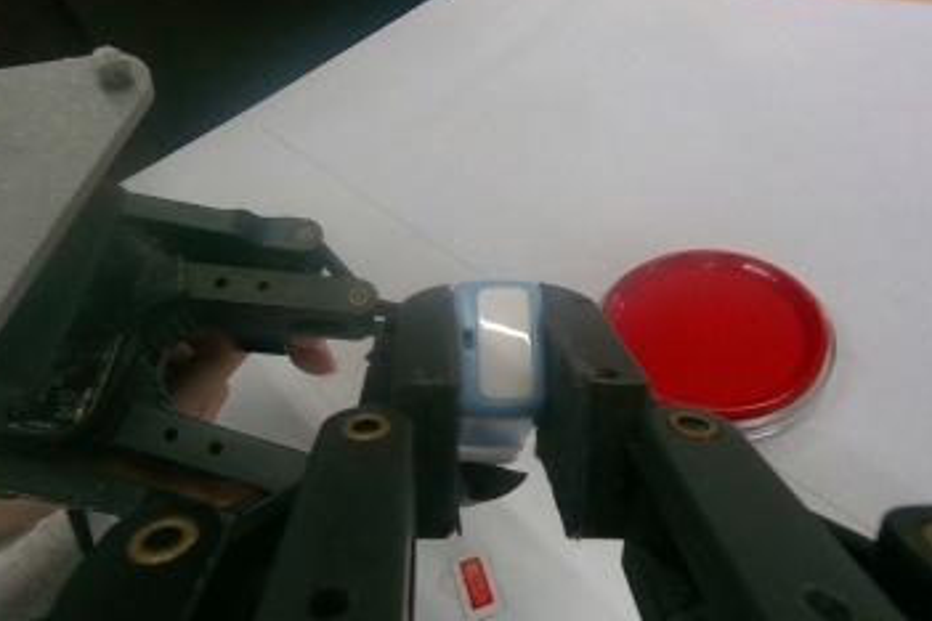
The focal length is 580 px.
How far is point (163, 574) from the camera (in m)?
0.052
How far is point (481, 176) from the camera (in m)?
0.327
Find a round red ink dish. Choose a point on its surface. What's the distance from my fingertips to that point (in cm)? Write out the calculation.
Where the fingertips would meet: at (488, 335), depth: about 11.2 cm
Round red ink dish: at (718, 322), depth: about 21.0 cm
Ahead = object depth - fingertip depth = 21.0 - 11.2 = 9.8 cm
Right of the fingertips: about 9.2 cm
Down from the fingertips: about 0.1 cm
Straight-line distance = sqrt(ahead^2 + right^2 + down^2) = sqrt(9.8^2 + 9.2^2 + 0.1^2) = 13.4 cm
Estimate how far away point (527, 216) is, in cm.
29.6
